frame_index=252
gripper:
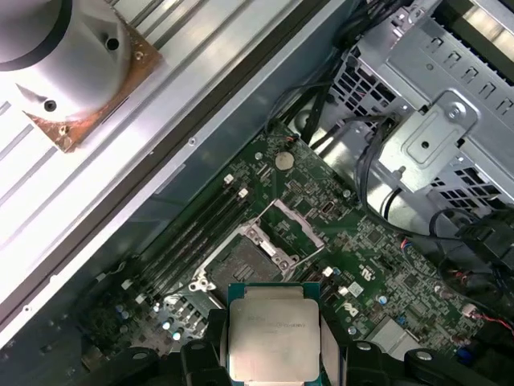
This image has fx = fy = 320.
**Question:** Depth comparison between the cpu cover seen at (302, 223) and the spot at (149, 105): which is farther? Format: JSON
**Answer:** {"answer": "spot at (149, 105)"}

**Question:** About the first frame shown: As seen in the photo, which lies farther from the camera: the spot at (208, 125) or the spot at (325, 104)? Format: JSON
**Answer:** {"answer": "spot at (325, 104)"}

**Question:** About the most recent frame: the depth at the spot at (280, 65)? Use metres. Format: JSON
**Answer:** {"answer_m": 0.196}

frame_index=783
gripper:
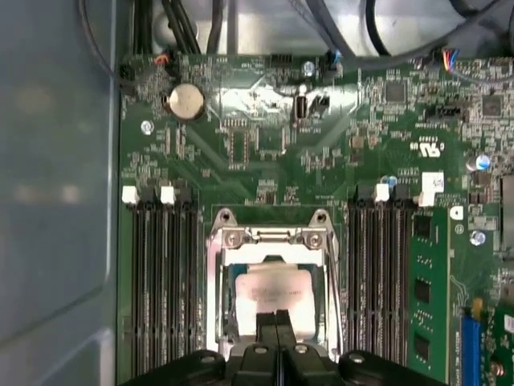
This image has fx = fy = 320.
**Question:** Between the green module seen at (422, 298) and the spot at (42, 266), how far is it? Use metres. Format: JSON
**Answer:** {"answer_m": 0.179}

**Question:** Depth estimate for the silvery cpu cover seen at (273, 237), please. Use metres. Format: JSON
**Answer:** {"answer_m": 0.180}

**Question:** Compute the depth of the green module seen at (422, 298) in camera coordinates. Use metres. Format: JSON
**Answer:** {"answer_m": 0.167}

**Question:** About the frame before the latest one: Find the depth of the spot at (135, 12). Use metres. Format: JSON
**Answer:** {"answer_m": 0.375}

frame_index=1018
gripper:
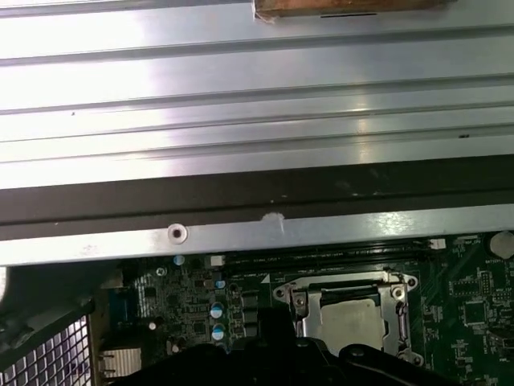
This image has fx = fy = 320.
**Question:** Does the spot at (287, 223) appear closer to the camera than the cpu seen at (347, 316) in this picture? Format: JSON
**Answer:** {"answer": true}

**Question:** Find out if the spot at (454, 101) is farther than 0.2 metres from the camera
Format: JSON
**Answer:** {"answer": true}

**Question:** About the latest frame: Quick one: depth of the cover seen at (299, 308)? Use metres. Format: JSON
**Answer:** {"answer_m": 0.219}

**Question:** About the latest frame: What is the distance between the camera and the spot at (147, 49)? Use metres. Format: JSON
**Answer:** {"answer_m": 0.248}

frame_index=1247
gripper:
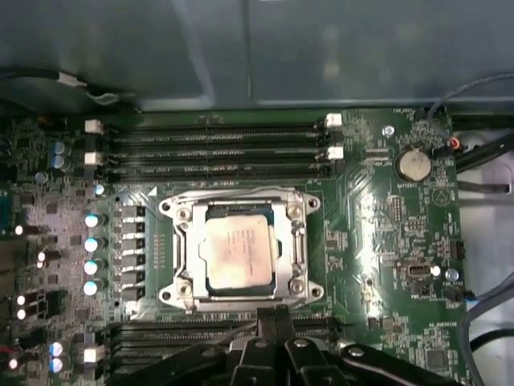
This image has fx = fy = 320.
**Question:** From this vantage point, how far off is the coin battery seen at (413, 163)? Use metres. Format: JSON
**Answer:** {"answer_m": 0.202}

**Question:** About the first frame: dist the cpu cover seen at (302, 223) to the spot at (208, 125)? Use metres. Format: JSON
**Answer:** {"answer_m": 0.129}

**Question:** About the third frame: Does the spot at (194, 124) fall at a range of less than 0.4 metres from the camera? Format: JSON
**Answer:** {"answer": true}

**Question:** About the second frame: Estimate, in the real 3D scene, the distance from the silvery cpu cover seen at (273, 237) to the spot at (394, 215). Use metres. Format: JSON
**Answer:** {"answer_m": 0.069}

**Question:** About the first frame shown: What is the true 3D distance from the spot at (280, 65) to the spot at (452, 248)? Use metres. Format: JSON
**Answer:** {"answer_m": 0.262}

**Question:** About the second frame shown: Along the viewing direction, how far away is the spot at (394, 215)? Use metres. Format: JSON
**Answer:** {"answer_m": 0.181}

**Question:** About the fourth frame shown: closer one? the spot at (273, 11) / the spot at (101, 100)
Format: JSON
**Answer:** {"answer": "spot at (273, 11)"}

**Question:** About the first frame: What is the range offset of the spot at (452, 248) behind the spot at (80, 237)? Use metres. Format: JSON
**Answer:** {"answer_m": 0.138}

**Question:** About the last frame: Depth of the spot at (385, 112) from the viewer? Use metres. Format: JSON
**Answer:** {"answer_m": 0.211}

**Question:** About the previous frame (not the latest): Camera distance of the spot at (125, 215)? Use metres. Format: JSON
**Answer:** {"answer_m": 0.075}

